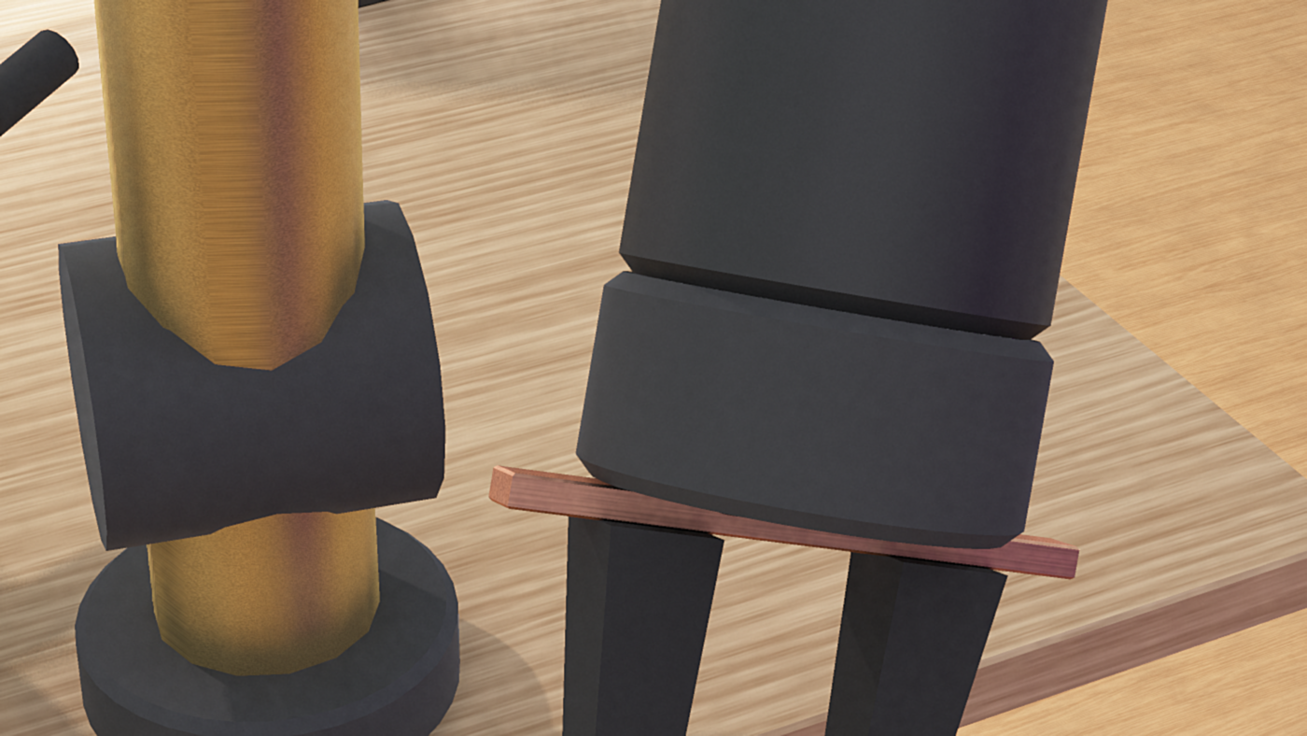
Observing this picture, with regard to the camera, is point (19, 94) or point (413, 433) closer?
point (413, 433)

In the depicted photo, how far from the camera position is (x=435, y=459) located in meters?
0.956

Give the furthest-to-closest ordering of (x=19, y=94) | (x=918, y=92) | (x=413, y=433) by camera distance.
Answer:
(x=19, y=94) > (x=413, y=433) > (x=918, y=92)

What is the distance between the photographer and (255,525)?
0.962m

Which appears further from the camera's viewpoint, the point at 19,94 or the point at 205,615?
the point at 19,94

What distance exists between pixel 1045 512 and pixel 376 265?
328mm

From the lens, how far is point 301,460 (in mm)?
938

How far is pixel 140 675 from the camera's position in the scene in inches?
39.22

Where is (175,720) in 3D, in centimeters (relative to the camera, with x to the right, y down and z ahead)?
(-16.2, 11.9, 98.0)

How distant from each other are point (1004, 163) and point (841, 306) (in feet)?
0.115

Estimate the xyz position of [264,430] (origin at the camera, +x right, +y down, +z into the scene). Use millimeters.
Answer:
(-125, 20, 929)

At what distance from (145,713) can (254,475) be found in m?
0.104

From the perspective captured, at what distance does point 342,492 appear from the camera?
95.5 centimetres

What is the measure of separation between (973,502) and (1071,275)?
2437 mm

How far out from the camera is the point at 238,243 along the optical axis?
89.4 cm

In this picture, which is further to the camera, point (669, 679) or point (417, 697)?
point (417, 697)

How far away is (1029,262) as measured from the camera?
0.473 metres

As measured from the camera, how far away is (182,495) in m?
0.934

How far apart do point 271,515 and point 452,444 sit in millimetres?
222

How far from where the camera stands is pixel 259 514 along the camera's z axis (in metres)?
0.956

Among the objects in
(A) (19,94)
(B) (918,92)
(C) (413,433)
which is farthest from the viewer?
(A) (19,94)

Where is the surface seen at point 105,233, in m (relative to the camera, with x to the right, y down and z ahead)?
(-0.249, -0.061, 1.314)

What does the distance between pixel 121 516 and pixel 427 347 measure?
11.2 centimetres
